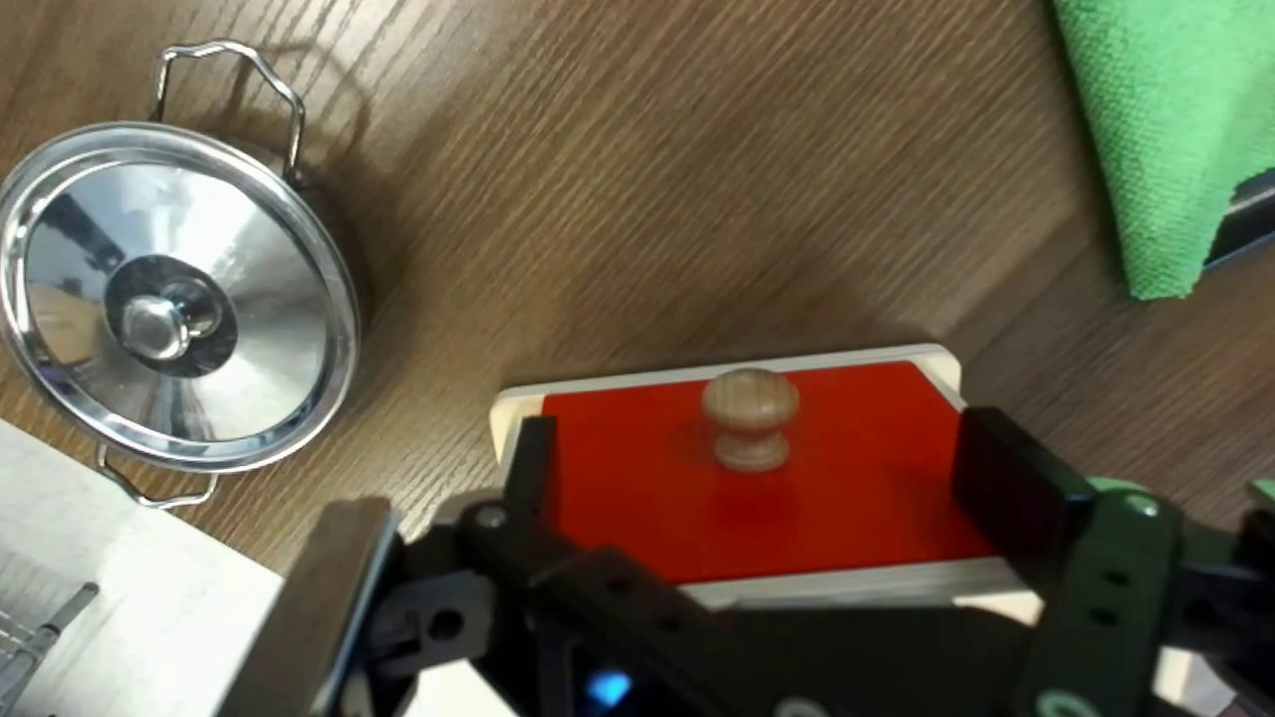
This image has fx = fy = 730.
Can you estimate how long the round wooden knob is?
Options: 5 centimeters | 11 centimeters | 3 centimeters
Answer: 3 centimeters
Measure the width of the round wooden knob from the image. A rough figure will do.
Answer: 2 centimeters.
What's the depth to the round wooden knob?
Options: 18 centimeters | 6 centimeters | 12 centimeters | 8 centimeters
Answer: 18 centimeters
